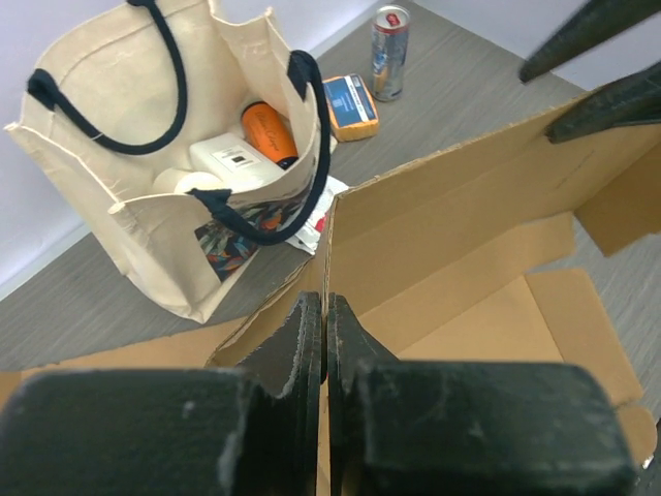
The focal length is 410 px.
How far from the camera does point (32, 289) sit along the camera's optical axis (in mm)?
560

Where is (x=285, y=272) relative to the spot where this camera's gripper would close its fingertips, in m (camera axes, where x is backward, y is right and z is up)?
(-0.399, -0.059, -0.012)

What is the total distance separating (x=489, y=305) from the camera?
1.525ft

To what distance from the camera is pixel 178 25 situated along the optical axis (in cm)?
46.0

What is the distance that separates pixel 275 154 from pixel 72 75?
0.248 metres

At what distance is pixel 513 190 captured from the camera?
0.255 meters

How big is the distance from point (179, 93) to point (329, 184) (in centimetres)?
23.2

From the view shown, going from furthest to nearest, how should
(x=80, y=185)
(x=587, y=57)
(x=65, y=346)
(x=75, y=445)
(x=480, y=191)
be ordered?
1. (x=587, y=57)
2. (x=65, y=346)
3. (x=80, y=185)
4. (x=480, y=191)
5. (x=75, y=445)

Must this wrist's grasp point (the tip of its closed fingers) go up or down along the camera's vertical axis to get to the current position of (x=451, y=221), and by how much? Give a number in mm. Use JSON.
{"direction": "up", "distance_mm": 36}

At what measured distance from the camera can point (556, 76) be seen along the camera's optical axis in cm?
67.2

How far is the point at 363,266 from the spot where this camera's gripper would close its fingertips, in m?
0.091

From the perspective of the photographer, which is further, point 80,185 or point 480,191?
point 80,185

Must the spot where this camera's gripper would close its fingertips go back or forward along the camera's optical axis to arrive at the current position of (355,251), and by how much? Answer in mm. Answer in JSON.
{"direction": "forward", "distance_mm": 55}

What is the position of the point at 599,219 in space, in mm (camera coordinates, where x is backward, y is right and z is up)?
(-383, 256, 29)

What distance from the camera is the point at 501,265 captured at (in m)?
0.444

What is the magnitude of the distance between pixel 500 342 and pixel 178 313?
0.391 meters

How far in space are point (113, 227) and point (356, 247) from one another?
306mm

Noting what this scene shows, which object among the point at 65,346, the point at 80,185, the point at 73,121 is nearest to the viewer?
the point at 80,185

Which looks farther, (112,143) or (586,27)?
(112,143)

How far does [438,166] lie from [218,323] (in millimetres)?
432

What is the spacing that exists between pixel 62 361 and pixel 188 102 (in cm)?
37.1

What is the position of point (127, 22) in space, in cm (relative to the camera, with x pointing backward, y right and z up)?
(-44.0, -22.4, 25.0)

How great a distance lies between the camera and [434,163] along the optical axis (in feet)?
0.495

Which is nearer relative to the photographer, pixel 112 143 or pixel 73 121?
pixel 73 121

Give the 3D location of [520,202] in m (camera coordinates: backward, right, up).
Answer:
(-0.293, 0.137, 0.035)

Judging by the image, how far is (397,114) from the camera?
0.657 m

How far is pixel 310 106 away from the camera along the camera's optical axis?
1.252ft
